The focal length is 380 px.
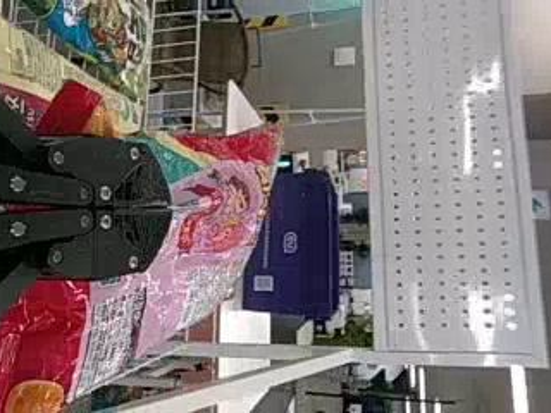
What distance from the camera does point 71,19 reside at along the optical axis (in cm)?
40.3

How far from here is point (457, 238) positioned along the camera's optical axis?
1.421ft

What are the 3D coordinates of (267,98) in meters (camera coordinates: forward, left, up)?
(2.386, 0.046, 0.686)

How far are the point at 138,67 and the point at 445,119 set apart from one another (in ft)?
1.345

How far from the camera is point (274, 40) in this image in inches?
95.85

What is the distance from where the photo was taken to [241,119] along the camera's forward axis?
1462 mm

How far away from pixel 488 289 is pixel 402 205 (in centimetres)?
13.8

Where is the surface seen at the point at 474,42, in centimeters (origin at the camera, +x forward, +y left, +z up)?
(45.9, -25.4, 21.0)

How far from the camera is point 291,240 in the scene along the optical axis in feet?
4.468

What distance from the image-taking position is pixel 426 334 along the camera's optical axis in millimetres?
428

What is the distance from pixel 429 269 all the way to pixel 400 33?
307mm

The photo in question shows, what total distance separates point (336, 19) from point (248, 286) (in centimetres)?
183.4

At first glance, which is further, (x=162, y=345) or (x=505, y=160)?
(x=162, y=345)

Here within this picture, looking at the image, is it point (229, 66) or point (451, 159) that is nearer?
point (451, 159)

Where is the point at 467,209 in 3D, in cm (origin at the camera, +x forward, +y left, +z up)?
(43.5, -23.1, -0.3)

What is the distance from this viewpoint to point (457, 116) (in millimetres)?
451

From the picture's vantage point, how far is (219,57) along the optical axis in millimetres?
1790

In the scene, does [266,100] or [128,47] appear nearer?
[128,47]

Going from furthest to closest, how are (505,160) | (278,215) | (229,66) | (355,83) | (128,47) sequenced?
(355,83) > (229,66) > (278,215) > (128,47) > (505,160)

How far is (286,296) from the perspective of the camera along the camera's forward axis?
52.28 inches

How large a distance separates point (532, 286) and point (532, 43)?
2.220m

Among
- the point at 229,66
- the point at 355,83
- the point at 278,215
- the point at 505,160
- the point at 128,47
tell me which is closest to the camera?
the point at 505,160

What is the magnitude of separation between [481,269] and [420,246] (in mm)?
72
